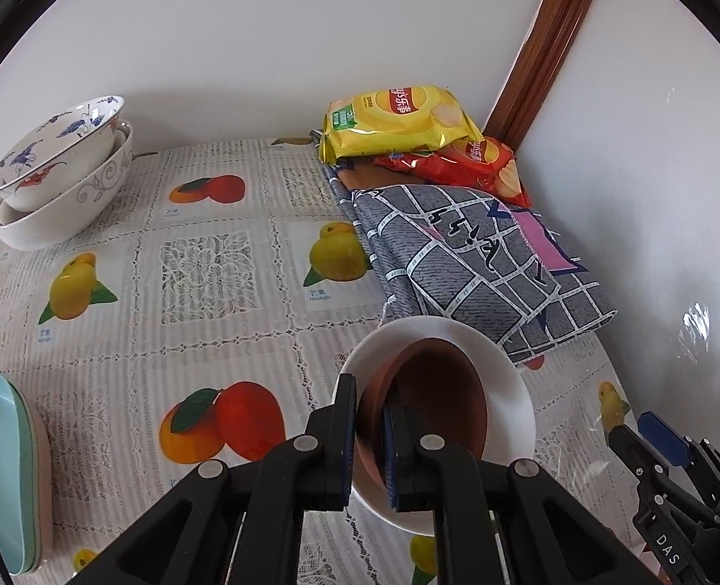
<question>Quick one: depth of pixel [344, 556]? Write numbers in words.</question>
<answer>Thirteen centimetres.</answer>
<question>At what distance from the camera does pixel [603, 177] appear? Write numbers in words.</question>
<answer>Thirty-five centimetres.</answer>
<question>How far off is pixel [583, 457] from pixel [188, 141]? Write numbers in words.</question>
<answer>Fifty-nine centimetres.</answer>
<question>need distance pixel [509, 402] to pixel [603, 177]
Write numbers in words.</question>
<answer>Forty-four centimetres.</answer>
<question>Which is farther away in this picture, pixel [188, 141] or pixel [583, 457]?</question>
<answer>Pixel [188, 141].</answer>
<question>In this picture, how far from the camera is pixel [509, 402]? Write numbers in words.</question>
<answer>Seventeen centimetres.</answer>
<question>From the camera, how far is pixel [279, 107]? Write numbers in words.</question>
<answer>Thirty-six centimetres.</answer>
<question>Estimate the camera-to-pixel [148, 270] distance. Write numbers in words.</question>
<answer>Twenty-one centimetres.</answer>
